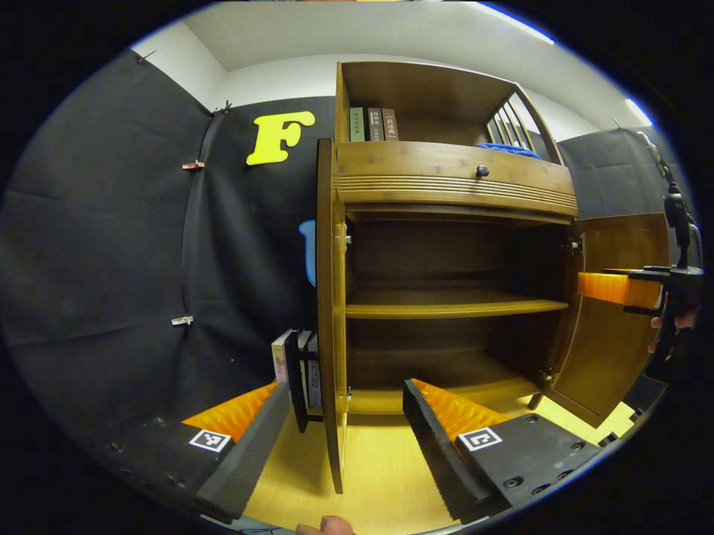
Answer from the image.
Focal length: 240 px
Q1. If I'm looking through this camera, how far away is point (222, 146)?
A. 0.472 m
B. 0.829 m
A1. B. 0.829 m

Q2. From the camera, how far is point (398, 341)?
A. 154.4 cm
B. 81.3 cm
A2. B. 81.3 cm

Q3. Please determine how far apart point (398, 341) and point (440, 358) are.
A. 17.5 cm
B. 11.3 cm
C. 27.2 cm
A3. A. 17.5 cm

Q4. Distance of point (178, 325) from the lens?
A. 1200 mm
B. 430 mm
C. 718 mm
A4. C. 718 mm

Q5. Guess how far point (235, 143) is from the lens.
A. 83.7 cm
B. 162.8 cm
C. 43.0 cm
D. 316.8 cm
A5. A. 83.7 cm

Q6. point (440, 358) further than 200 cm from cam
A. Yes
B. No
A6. B. No

